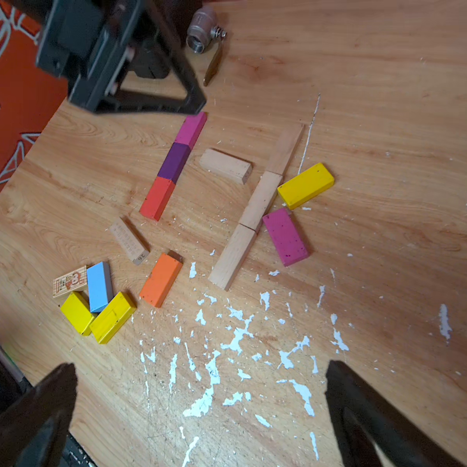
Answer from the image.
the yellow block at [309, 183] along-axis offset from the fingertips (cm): 24.4
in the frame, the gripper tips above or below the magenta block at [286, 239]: below
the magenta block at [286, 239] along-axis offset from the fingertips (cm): 20.2
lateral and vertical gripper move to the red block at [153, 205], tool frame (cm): 7.4 to the left / 5.7 down
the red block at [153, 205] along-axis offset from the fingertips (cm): 29.7
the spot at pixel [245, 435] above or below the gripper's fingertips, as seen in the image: below
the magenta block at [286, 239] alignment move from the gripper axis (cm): 9.5 to the right / 5.7 down
